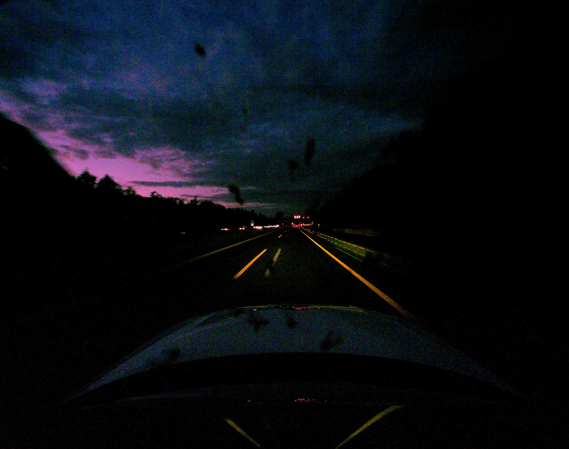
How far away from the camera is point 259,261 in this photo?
870 centimetres

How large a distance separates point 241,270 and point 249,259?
7.62 feet

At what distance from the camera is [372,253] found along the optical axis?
26.0 feet

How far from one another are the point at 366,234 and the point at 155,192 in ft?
242

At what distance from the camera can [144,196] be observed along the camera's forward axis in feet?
241

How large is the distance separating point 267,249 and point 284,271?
6.52 meters

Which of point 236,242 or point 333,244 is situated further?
point 236,242

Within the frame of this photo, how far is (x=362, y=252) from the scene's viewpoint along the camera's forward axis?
9.15 meters

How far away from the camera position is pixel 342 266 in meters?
7.49

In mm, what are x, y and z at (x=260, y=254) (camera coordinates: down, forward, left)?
(1557, 10636, 1375)

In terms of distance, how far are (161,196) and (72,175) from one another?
3049 inches

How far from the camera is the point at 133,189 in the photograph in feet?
181

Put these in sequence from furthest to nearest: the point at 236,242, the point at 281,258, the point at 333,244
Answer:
the point at 236,242
the point at 333,244
the point at 281,258

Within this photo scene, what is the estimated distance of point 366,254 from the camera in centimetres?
850

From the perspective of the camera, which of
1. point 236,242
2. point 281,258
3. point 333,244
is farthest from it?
point 236,242

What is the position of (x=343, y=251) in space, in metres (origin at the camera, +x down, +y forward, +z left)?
(1.49, 11.35, -2.93)

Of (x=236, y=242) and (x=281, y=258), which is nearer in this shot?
(x=281, y=258)

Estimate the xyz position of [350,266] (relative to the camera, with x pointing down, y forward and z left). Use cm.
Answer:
(149, 745, -218)

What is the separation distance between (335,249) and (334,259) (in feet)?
11.3

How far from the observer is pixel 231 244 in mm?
16250

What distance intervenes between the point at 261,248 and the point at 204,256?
13.0ft

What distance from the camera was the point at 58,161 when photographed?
9921 mm
